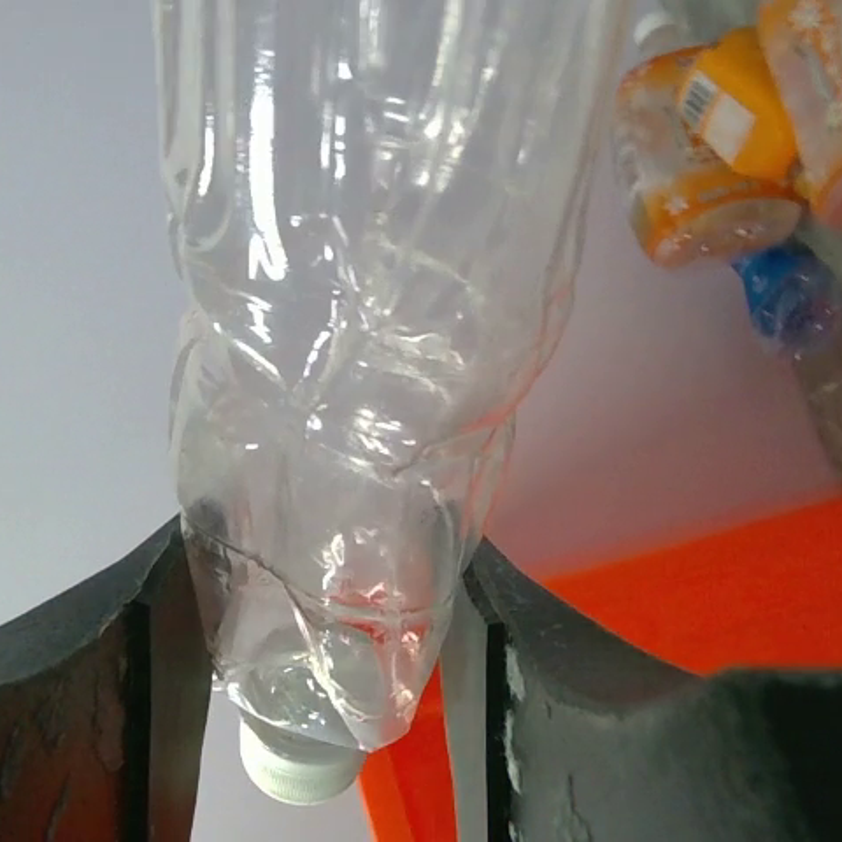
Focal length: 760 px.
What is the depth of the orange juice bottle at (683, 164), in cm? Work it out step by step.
Actual span ≈ 15.0 cm
Opposite edges: (627, 77), (741, 254)
Span in pixels = √((741 − 627)² + (254 − 77)²) = 211 px
Distance = focal length × actual span ÷ span in pixels = 760 × 15.0 ÷ 211 = 54.0 cm
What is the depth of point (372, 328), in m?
0.087
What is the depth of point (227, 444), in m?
0.097
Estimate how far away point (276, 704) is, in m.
0.114
